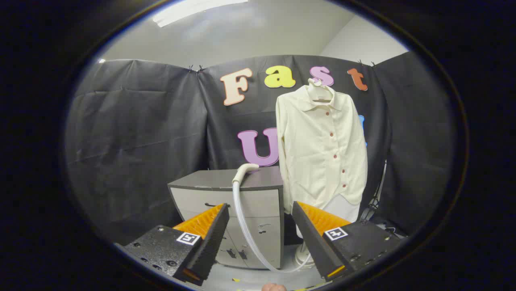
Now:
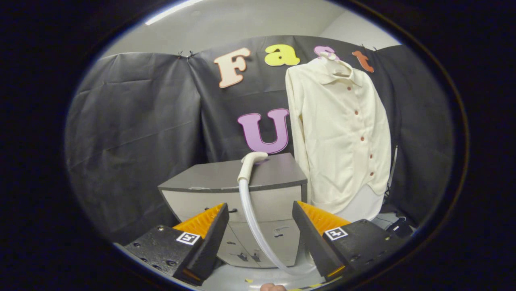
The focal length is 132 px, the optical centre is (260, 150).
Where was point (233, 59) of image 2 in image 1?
[237, 78]
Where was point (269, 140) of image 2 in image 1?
[263, 154]
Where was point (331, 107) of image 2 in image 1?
[309, 131]
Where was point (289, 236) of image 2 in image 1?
[271, 234]
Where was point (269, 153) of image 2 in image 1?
[261, 165]
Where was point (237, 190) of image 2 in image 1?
[231, 190]
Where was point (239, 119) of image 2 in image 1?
[239, 135]
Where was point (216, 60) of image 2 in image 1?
[222, 78]
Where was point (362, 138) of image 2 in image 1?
[335, 156]
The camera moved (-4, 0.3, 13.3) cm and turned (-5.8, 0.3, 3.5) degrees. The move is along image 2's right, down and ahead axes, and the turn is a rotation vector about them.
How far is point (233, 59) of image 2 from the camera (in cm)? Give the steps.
Match in image 1: (237, 78)
Lens distortion: too large to triangulate
Depth ≈ 68.1 cm
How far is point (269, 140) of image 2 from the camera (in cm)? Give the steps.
Match in image 1: (263, 154)
Lens distortion: small
Corrected for the turn = (263, 154) rotated by (5.8, -0.3, -3.5) degrees = (262, 140)
Shift in x = 262 - 269 = -7 px, too small to triangulate
Depth ≈ 79.8 cm
